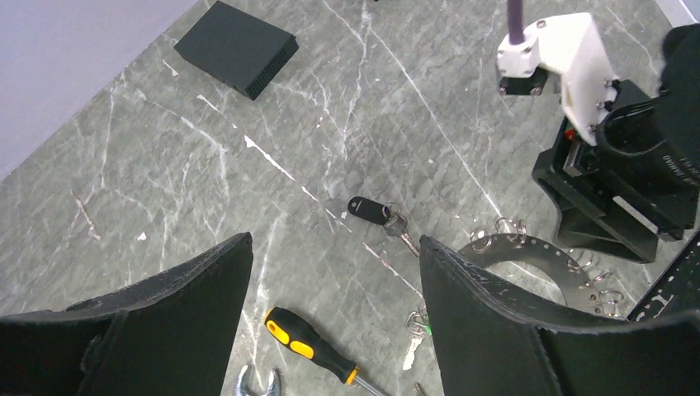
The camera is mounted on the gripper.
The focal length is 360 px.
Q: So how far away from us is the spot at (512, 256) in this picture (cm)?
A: 33.6 cm
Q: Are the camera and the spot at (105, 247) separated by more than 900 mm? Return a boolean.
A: False
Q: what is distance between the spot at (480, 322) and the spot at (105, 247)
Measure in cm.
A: 50.2 cm
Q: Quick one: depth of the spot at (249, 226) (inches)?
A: 16.2 in
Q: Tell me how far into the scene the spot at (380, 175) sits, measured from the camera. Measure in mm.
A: 396 mm
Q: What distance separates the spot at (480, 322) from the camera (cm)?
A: 8.1 cm
